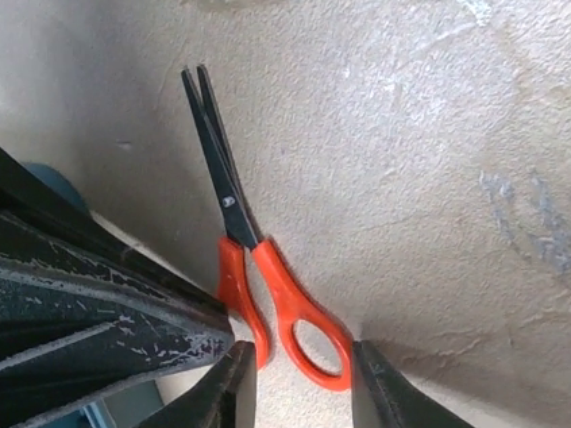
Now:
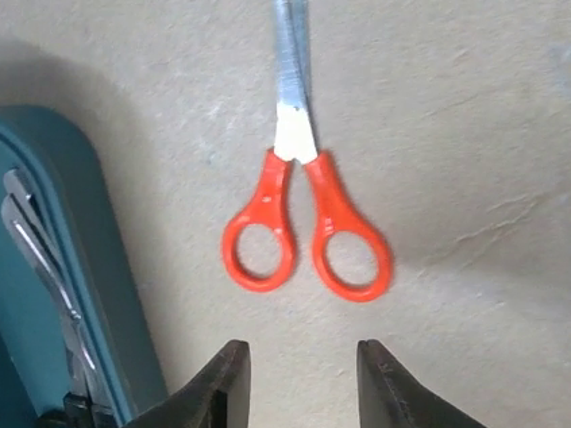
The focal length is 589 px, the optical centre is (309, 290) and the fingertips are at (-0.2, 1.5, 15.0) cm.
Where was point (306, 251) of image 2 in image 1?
[274, 333]
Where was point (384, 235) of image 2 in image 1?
[341, 327]
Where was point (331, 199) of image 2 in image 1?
[285, 287]
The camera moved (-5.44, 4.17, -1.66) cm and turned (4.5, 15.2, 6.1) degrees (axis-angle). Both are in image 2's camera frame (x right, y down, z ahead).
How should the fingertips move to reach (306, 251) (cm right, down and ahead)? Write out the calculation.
Same point in image 1: (274, 333)
Lens distortion: small
Without the rotation = (274, 333) rotated by (-4.5, -15.2, -6.1) degrees = (118, 396)
Disparity in x = 118 - 306 = -188 px
Pixels from centre = 118 - 309 = -191 px
Depth = (focal length * move right - pixels from centre * move ahead) / disparity = (589 * (-5.44) - (-191) * (-1.66)) / (-188) = (-3204.16 - 317.06) / (-188) = -3521.22 / (-188) = 18.7 cm
Right of the camera = (x - centre x) * depth / focal length = (306 - 309) * 18.7 / 589 = -0.1 cm
Down from the camera = (y - centre y) * depth / focal length = (251 - 290) * 18.7 / 589 = -1.2 cm
Offset = (right, down, depth) - fingertips = (-0.1, -1.2, 18.7) - (-0.2, 1.5, 15.0) = (0.1, -2.7, 3.7) cm
Would closing now pinch that exact spot? no
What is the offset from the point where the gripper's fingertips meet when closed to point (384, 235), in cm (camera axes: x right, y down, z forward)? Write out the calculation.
Same point in image 1: (341, 327)
Lens distortion: small
Without the rotation = (341, 327) rotated by (-4.5, -15.2, -6.1) degrees = (189, 380)
Disparity in x = 189 - 384 = -195 px
Pixels from centre = 189 - 309 = -120 px
Depth = (focal length * move right - pixels from centre * move ahead) / disparity = (589 * (-5.44) - (-120) * (-1.66)) / (-195) = (-3204.16 - 199.2) / (-195) = -3403.36 / (-195) = 17.5 cm
Right of the camera = (x - centre x) * depth / focal length = (384 - 309) * 17.5 / 589 = 2.2 cm
Down from the camera = (y - centre y) * depth / focal length = (235 - 290) * 17.5 / 589 = -1.6 cm
Offset = (right, down, depth) - fingertips = (2.2, -1.6, 17.5) - (-0.2, 1.5, 15.0) = (2.4, -3.1, 2.5) cm
Would closing now pinch that exact spot? no
